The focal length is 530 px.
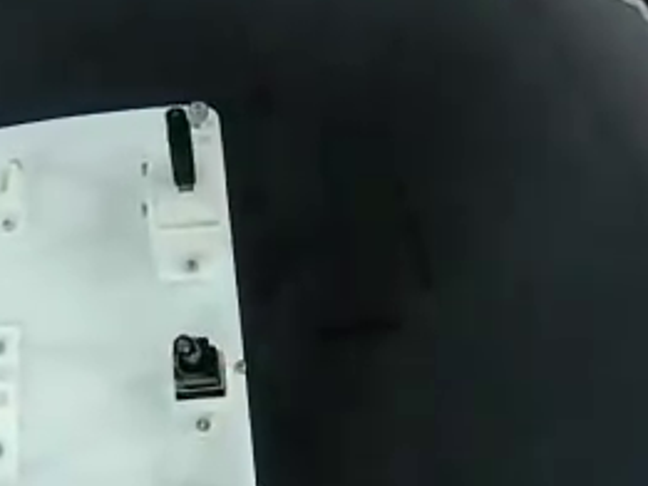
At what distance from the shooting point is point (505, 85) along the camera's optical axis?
0.998 ft

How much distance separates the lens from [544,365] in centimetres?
21.5

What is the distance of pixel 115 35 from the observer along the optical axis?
26.9 cm

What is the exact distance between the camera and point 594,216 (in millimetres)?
266

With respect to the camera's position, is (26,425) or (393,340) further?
(393,340)

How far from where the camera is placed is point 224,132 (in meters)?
0.243

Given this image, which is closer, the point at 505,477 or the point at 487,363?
the point at 505,477

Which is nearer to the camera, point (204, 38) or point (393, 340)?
point (393, 340)

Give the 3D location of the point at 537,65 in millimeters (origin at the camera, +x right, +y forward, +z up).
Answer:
(146, 326, 127)

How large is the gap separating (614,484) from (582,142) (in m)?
0.198

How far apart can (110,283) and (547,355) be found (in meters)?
0.188

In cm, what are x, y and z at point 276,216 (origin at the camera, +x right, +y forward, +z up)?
(-2.0, 22.4, 1.1)

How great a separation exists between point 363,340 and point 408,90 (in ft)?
0.491

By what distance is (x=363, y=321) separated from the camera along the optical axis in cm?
20.8

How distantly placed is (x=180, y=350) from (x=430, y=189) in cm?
14.3

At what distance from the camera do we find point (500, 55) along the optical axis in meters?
0.320

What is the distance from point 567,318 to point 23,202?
25.0 cm

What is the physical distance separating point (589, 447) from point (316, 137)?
0.190 meters

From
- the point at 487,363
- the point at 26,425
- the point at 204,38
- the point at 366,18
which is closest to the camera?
the point at 26,425

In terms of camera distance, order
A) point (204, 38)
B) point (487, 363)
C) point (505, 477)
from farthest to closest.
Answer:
point (204, 38) > point (487, 363) > point (505, 477)

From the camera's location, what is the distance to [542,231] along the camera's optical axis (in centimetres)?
25.1

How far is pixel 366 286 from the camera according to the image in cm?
21.6

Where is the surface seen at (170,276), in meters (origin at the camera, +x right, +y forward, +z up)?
(-0.059, 0.196, -0.012)
